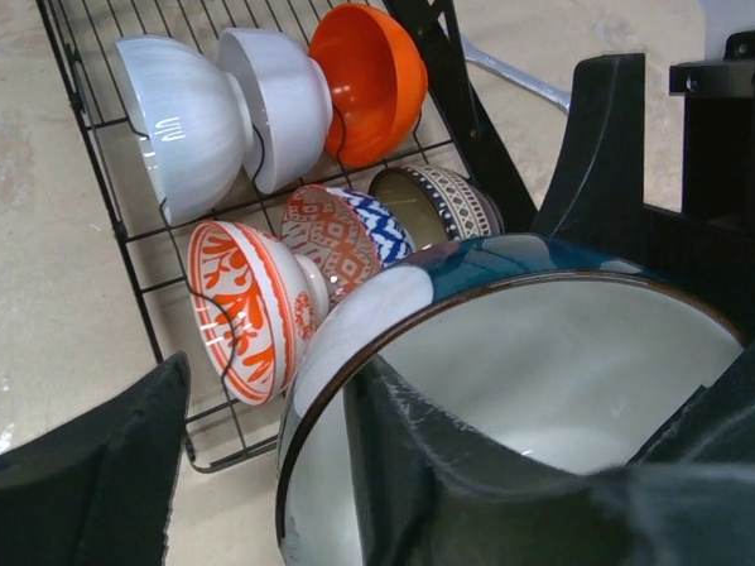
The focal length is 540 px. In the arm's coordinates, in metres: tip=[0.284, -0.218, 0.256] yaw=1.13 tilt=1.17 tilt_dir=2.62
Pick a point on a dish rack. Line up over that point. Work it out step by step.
Dish rack: pixel (109, 0)
Where the gripper would land: (222, 418)
Gap right in the picture ≈ -0.113 m
Gap up in the picture ≈ 0.327 m
Picture right, in the arm's axes = (cos(yaw), sin(yaw)) = (cos(1.13), sin(1.13)) = (0.427, 0.904)
Picture up, in the arm's axes = (-sin(yaw), cos(yaw)) = (-0.904, 0.427)
Move = gap right * picture right + gap up * picture up = -0.113 * (0.427, 0.904) + 0.327 * (-0.904, 0.427) = (-0.344, 0.037) m
New position = tip + move = (0.284, -0.218) + (-0.344, 0.037) = (-0.060, -0.181) m
Length of the move = sqrt((-0.344)^2 + 0.037^2) = 0.346 m
Lined up already (within 0.02 m)? 0.346 >= 0.02, so no
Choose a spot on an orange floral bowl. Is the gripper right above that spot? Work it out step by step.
Orange floral bowl: pixel (239, 306)
Where the gripper would land: (222, 418)
Gap right in the picture ≈ 0.005 m
Gap up in the picture ≈ 0.073 m
Picture right, in the arm's axes = (cos(yaw), sin(yaw)) = (cos(1.13), sin(1.13)) = (0.427, 0.904)
Picture up, in the arm's axes = (-sin(yaw), cos(yaw)) = (-0.904, 0.427)
Move = gap right * picture right + gap up * picture up = 0.005 * (0.427, 0.904) + 0.073 * (-0.904, 0.427) = (-0.064, 0.036) m
New position = tip + move = (0.284, -0.218) + (-0.064, 0.036) = (0.220, -0.182) m
Length of the move = sqrt((-0.064)^2 + 0.036^2) = 0.073 m
Lined up (within 0.02 m)? 0.073 >= 0.02, so no
